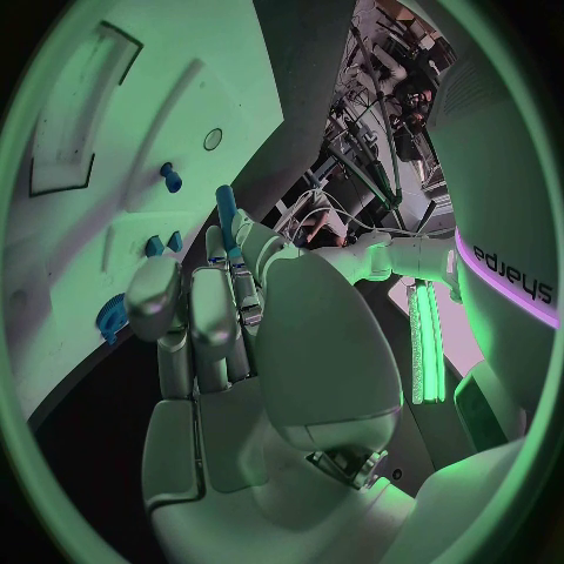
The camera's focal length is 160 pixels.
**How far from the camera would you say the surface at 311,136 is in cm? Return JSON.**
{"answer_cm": 33.4}

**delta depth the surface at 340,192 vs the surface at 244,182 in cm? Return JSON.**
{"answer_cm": 102.5}

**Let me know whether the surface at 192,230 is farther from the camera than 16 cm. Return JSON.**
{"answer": true}

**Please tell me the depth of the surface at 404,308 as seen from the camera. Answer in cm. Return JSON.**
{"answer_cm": 178.7}

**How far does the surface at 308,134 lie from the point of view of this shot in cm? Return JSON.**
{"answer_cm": 30.9}

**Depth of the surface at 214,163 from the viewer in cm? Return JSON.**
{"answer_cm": 15.9}

